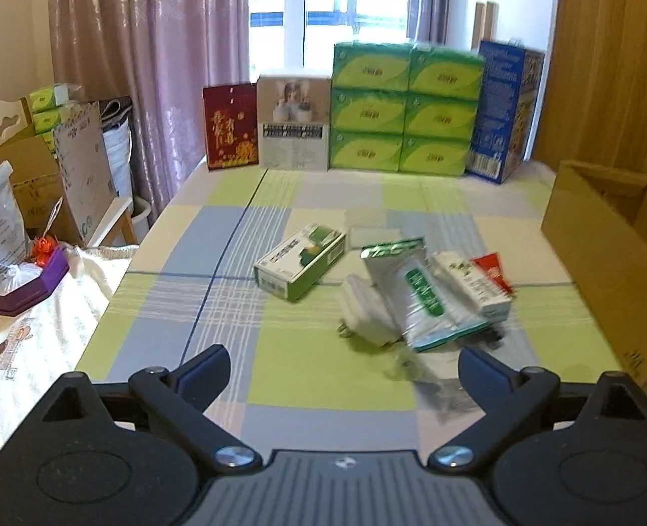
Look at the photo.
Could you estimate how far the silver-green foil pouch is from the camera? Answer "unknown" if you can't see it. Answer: 357mm
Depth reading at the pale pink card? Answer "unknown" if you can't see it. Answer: unknown
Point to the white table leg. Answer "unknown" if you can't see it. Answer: unknown
